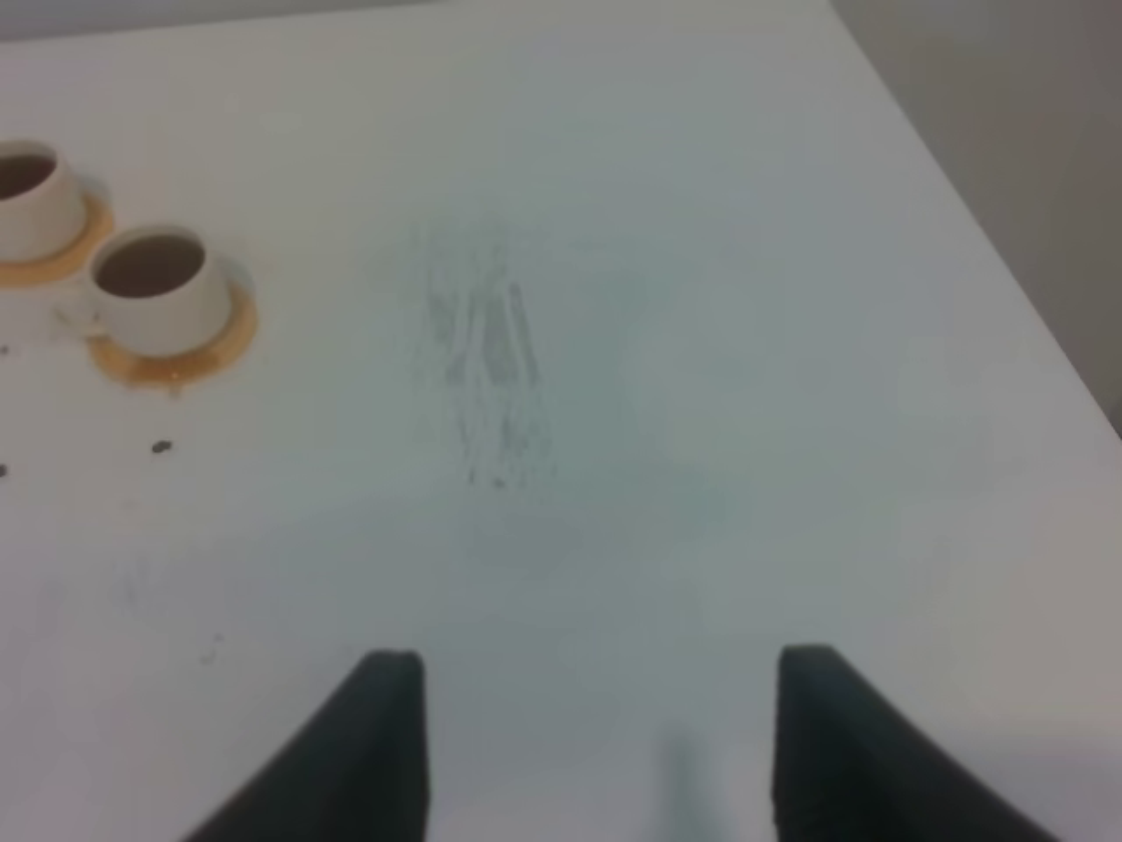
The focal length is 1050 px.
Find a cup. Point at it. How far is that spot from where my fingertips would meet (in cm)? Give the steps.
Where the fingertips would meet: at (598, 699), depth: about 12.0 cm
Cup: at (41, 192), depth: about 49.1 cm
Forward = object depth - fingertip depth = 49.1 - 12.0 = 37.1 cm
Right of the fingertips: about -24.2 cm
Down from the fingertips: about -13.9 cm
Distance = sqrt(forward^2 + right^2 + down^2) = sqrt(37.1^2 + (-24.2)^2 + (-13.9)^2) = 46.4 cm
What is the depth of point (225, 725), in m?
0.371
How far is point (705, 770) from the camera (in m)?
0.363
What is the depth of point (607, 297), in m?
0.514
